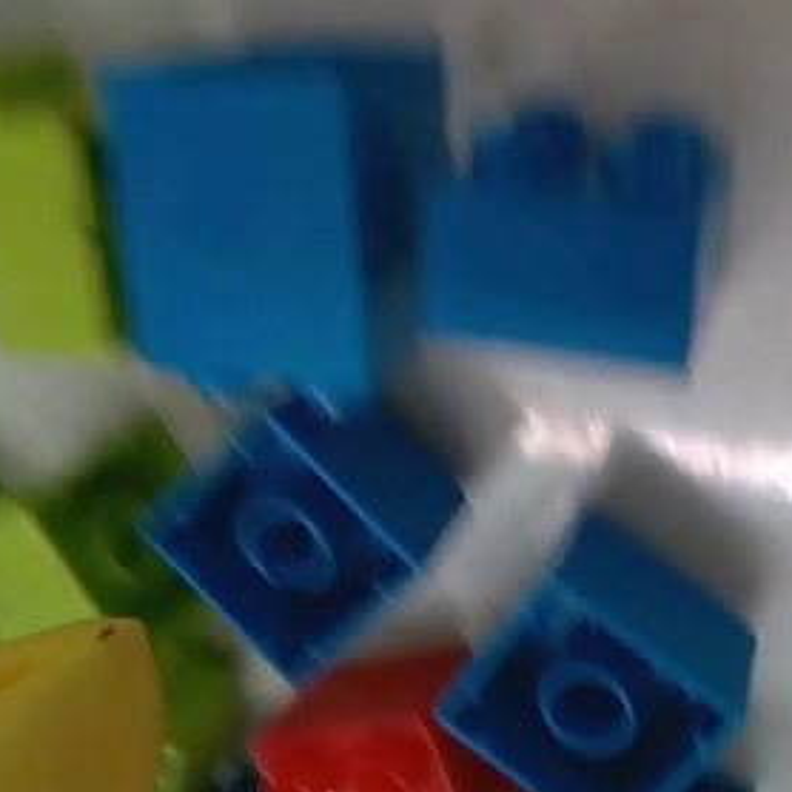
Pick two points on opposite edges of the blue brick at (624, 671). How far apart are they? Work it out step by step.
Actual size ≈ 3.6 cm
Endpoints: (530, 791), (695, 584)
Size in pixels = sqrt((695 - 530)^2 + (791 - 584)^2) = 265 px
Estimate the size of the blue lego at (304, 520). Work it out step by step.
Actual size ≈ 3.8 cm
Endpoints: (216, 609), (403, 422)
Size in pixels = sqrt((403 - 216)^2 + (609 - 422)^2) = 264 px
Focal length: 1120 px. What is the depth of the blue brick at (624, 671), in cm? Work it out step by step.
Distance = focal length * actual size / size in pixels = 1120 * 3.6 / 265 = 15.2 cm
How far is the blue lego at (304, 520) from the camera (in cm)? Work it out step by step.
Distance = focal length * actual size / size in pixels = 1120 * 3.8 / 264 = 16.1 cm
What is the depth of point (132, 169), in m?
0.134
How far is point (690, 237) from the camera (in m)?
0.124
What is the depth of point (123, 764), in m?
0.086
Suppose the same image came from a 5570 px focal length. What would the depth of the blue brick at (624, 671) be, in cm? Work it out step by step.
Distance = focal length * actual size / size in pixels = 5570 * 3.6 / 265 = 75.7 cm
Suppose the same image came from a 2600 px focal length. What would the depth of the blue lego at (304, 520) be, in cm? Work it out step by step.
Distance = focal length * actual size / size in pixels = 2600 * 3.8 / 264 = 37.4 cm
